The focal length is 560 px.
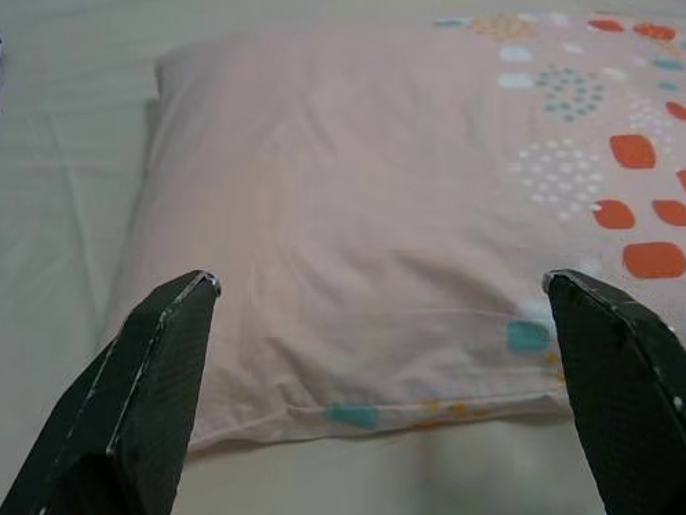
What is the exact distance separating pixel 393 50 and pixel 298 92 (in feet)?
0.28

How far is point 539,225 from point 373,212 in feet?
0.33

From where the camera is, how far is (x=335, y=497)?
14.87 inches

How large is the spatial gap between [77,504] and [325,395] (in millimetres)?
287

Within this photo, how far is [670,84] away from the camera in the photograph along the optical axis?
0.41 m

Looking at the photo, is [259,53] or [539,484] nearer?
[539,484]

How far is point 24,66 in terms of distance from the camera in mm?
736

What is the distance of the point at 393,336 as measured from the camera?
1.114ft

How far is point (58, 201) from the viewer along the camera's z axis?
590mm

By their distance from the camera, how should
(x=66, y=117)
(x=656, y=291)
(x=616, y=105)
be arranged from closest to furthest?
(x=656, y=291)
(x=616, y=105)
(x=66, y=117)

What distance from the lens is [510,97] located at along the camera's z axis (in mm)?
393

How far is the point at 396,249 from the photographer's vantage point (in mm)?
338

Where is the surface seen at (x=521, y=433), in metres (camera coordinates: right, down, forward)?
(0.121, 0.119, 0.389)

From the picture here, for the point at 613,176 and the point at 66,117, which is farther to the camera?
the point at 66,117

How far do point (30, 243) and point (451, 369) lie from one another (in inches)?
17.21

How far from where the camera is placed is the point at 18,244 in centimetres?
55.7

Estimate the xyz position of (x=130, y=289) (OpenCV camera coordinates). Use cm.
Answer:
(-13.5, 2.0, 36.0)

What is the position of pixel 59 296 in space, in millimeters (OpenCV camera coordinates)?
(-258, 36, 515)

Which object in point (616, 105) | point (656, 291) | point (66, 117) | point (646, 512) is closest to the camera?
point (646, 512)

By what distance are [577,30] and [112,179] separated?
1.571 feet

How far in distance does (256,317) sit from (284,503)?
5.39 inches

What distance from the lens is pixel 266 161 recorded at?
37.5 centimetres

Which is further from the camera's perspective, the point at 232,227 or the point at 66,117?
the point at 66,117
